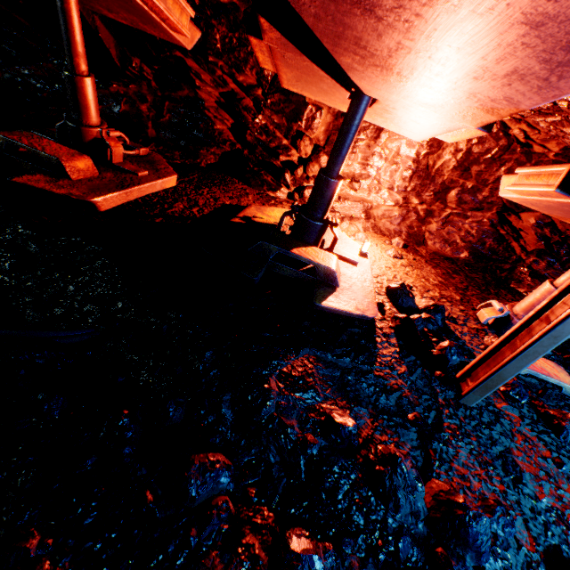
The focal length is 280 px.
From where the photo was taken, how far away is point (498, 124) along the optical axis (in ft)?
12.4

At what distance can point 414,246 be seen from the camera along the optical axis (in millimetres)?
5043

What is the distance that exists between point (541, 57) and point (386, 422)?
2021 mm

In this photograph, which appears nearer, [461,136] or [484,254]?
[461,136]

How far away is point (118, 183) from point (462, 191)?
16.2 feet

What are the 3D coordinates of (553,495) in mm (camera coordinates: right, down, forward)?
(1686, 1322, 1789)

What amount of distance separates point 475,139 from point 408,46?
3.34 meters

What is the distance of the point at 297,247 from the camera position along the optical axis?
2770 mm

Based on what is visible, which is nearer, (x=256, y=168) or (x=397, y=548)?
(x=397, y=548)

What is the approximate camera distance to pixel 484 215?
481 cm

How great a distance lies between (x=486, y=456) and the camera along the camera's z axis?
6.10 ft

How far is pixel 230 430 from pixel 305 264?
5.61 ft

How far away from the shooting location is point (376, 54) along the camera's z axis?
165 centimetres

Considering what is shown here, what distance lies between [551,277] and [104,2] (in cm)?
705

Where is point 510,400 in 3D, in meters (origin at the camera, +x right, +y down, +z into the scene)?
(1.88, 0.96, 2.38)

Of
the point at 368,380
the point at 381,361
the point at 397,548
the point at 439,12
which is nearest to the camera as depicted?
the point at 439,12

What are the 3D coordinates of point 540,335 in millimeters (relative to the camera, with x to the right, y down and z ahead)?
(1543, 304, 1724)

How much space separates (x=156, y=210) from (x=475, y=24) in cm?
282

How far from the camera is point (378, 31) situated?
1439 millimetres

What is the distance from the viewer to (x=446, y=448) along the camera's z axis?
1.83 metres

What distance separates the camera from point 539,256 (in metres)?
4.84

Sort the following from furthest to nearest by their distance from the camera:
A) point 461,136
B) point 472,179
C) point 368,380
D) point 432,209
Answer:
point 432,209, point 472,179, point 461,136, point 368,380

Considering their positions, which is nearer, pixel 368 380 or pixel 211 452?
pixel 211 452
